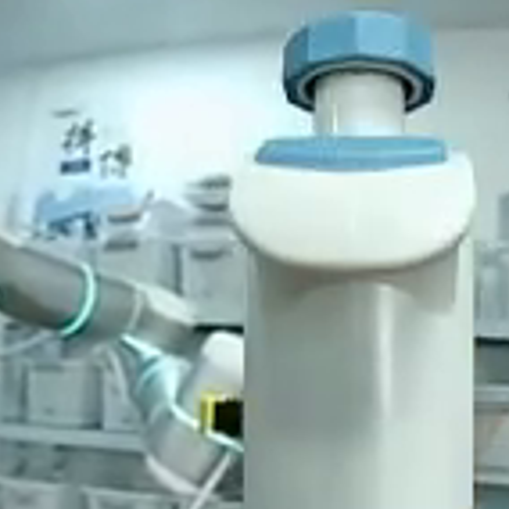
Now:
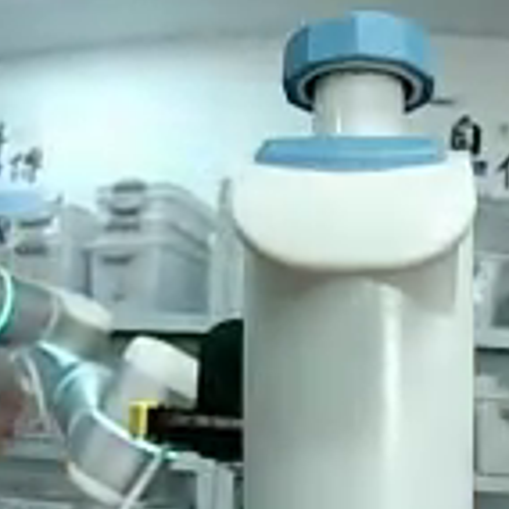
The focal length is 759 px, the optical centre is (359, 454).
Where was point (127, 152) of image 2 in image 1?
[216, 148]
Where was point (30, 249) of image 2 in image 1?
[120, 244]
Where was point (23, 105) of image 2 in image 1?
[111, 102]
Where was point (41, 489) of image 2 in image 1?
[129, 480]
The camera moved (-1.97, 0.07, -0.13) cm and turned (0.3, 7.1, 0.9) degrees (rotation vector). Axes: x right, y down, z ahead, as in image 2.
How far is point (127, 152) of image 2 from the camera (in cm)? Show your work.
Same point in image 1: (216, 148)
Lens distortion: too large to triangulate
Estimated depth ≈ 274.6 cm
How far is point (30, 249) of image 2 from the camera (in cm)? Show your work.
Same point in image 1: (120, 244)
Lens distortion: too large to triangulate
Estimated depth ≈ 224.9 cm
